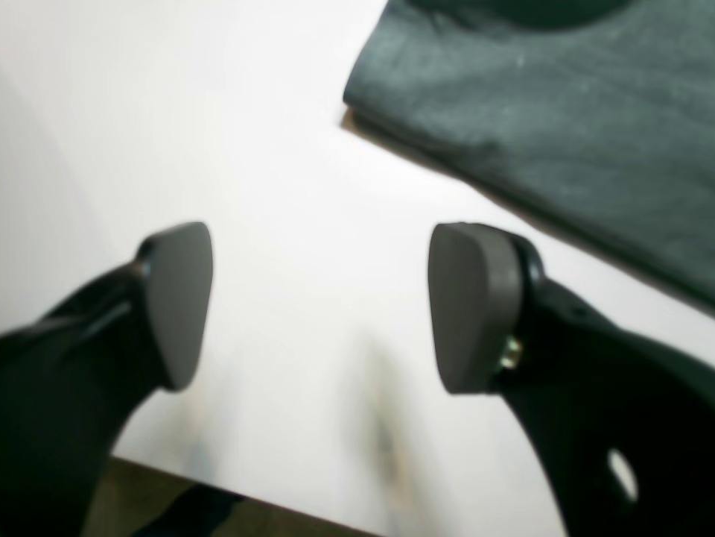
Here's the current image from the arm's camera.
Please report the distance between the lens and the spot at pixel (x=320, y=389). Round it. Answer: About 19 centimetres.
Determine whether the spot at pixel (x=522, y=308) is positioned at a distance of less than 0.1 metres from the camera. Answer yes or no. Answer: yes
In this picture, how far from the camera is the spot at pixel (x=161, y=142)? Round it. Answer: Estimated at 19 centimetres.
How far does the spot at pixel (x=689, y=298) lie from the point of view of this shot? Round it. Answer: The camera is 17 centimetres from the spot at pixel (x=689, y=298).
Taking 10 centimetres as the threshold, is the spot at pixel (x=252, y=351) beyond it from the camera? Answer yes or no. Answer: yes
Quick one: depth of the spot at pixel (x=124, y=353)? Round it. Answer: That's 7 centimetres.
